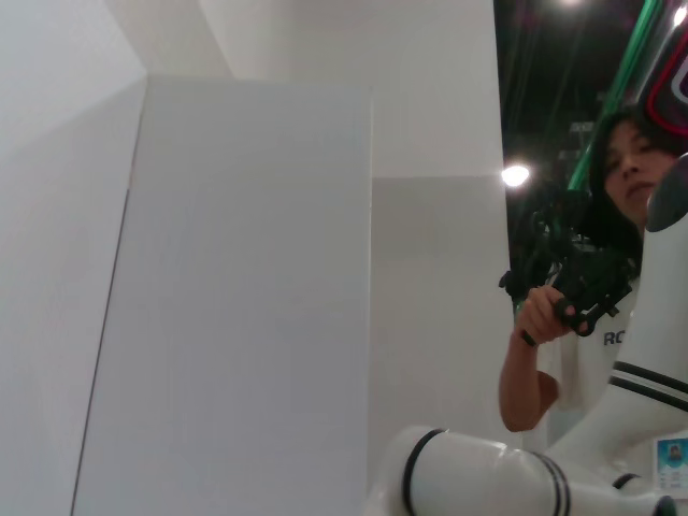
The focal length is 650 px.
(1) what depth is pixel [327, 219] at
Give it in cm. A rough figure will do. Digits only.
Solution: 106
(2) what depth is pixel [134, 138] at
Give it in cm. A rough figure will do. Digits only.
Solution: 110
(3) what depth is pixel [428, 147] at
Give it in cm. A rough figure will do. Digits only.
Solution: 222
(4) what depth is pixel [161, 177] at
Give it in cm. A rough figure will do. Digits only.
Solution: 107
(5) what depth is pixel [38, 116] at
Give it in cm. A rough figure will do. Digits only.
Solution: 83
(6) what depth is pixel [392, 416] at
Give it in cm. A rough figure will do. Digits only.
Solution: 175
